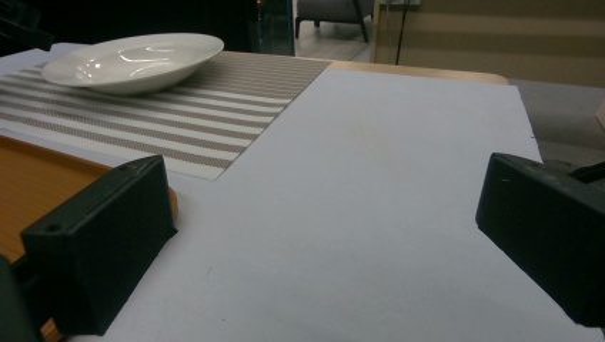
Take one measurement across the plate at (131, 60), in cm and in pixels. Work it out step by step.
True size ≈ 19.1 cm
Edge pixels: (43, 76), (216, 55)
Apparent size = sqrt((216 - 43)^2 + (76 - 55)^2) = 174 px
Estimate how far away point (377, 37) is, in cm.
141.1
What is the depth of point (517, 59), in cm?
129.3
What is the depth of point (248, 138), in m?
0.279
